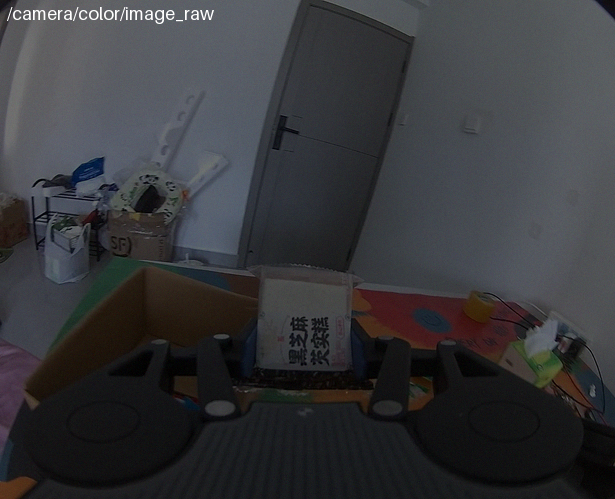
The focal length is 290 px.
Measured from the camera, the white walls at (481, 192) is 1.0 m away.
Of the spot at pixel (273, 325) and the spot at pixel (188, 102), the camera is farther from the spot at pixel (188, 102).
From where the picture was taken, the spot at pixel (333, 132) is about 1.8 m away.
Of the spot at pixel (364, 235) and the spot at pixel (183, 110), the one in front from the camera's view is the spot at pixel (183, 110).
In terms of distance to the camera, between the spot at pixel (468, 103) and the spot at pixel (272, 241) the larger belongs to the spot at pixel (272, 241).
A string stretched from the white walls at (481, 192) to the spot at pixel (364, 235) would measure 1.1 m.
